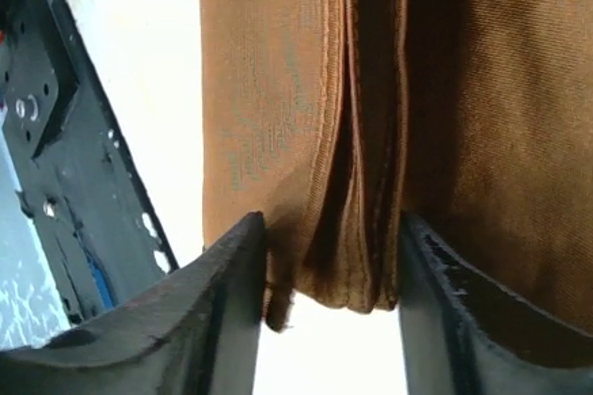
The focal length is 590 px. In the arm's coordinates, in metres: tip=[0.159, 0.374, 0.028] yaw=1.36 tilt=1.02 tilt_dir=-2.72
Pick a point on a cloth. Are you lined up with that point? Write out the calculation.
Cloth: pixel (563, 16)
Going straight down, the gripper lands at: (330, 224)
Offset right in the picture ≈ 0.053 m
Offset up in the picture ≈ 0.049 m
Picture right, in the arm's axes = (cos(yaw), sin(yaw)) = (cos(1.36), sin(1.36)) = (0.209, 0.978)
Picture up, in the arm's axes = (-sin(yaw), cos(yaw)) = (-0.978, 0.209)
Move = offset right · picture right + offset up · picture up = 0.053 · (0.209, 0.978) + 0.049 · (-0.978, 0.209) = (-0.037, 0.062) m
Goal = tip + move = (0.159, 0.374) + (-0.037, 0.062) = (0.122, 0.436) m
Distance to move = √((-0.037)² + 0.062²) = 0.072 m
Lined up (within 0.02 m)? 0.072 ≥ 0.02, so no
